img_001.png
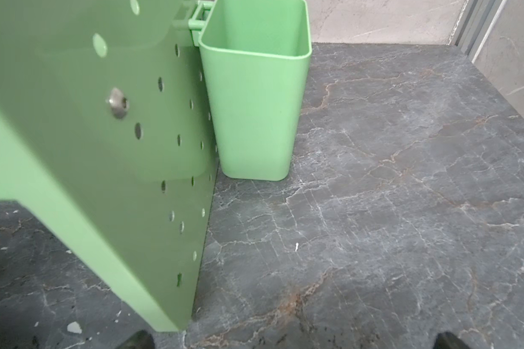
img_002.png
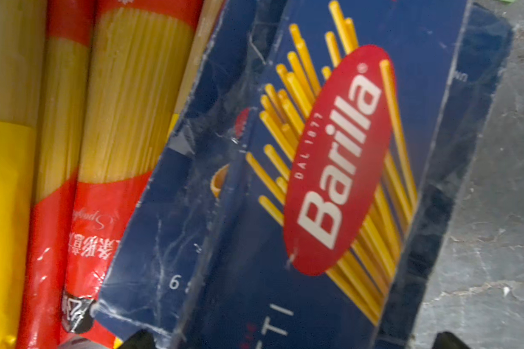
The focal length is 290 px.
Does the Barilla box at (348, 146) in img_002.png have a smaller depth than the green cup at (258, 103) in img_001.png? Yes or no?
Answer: yes
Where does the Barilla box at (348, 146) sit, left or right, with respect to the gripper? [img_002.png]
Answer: right
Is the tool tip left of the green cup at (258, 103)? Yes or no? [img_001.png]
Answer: no
